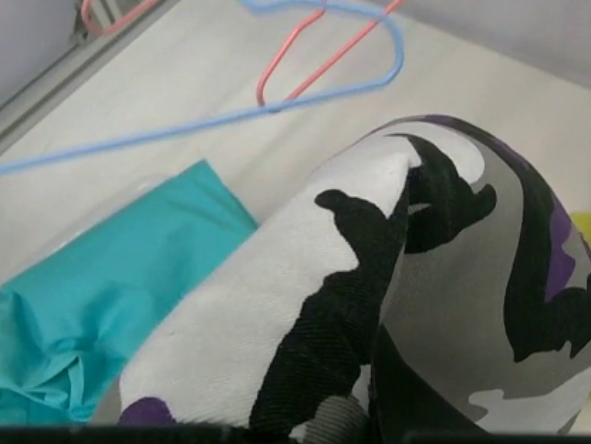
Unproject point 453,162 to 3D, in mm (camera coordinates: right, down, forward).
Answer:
(40, -15, 137)

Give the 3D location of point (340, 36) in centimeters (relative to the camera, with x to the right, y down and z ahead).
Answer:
(6.9, -27.8, 85.2)

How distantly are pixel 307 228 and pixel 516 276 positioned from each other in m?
0.07

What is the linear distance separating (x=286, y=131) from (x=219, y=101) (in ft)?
0.39

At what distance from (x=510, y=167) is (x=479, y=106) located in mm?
628

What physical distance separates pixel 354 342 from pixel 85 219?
688mm

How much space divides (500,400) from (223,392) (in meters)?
0.11

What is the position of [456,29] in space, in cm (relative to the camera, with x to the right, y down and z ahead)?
(24.3, -28.9, 83.0)

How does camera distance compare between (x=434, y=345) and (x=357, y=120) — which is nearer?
(x=434, y=345)

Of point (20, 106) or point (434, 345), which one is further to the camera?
point (20, 106)

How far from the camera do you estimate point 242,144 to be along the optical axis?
755mm

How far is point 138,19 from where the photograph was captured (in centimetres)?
91.1

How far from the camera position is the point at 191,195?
49.8 centimetres

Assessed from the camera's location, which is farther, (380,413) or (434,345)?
(434,345)

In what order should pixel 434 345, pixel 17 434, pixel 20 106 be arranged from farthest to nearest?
1. pixel 20 106
2. pixel 434 345
3. pixel 17 434

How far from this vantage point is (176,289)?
1.543ft

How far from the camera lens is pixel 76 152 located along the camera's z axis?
30.39 inches

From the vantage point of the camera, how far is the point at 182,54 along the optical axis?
878 millimetres

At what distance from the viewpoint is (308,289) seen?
91 millimetres

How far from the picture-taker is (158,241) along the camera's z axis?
0.47 meters

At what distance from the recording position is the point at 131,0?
35.48 inches

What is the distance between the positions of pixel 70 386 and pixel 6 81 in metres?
0.57

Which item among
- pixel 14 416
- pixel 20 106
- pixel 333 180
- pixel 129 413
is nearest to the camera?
pixel 129 413
